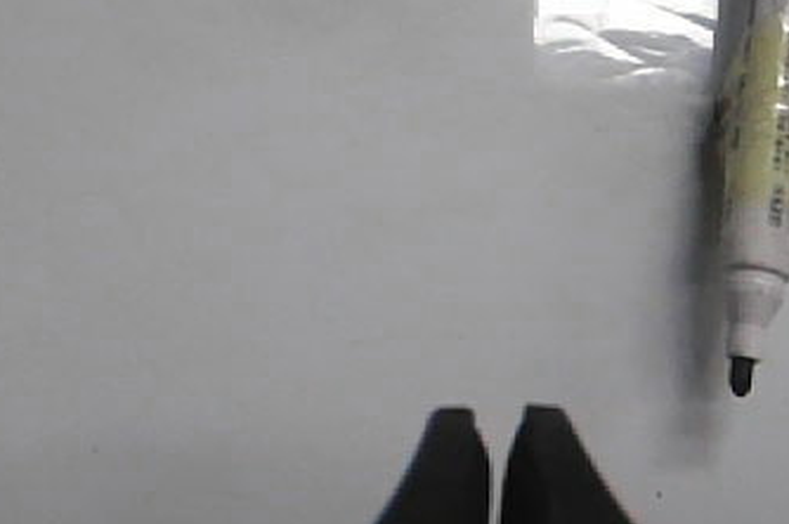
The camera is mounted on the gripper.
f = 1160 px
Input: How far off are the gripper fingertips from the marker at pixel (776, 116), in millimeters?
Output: 149
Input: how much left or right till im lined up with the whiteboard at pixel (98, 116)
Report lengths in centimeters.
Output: left by 8.8
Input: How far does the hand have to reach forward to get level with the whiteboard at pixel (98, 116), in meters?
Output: 0.156
